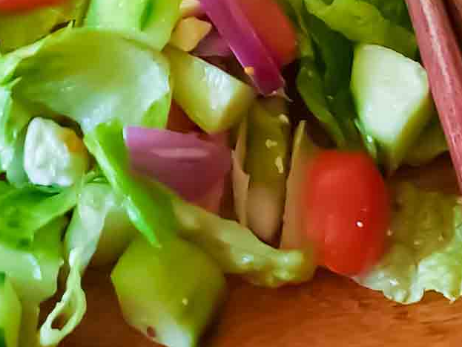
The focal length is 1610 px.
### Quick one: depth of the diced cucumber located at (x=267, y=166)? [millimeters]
414 millimeters from the camera.

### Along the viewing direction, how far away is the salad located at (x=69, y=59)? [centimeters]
It's about 40.9 centimeters away.

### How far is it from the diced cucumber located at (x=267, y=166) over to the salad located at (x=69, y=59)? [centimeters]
The distance is about 5.8 centimeters.

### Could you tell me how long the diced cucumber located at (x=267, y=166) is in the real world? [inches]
My estimate is 1.4 inches.

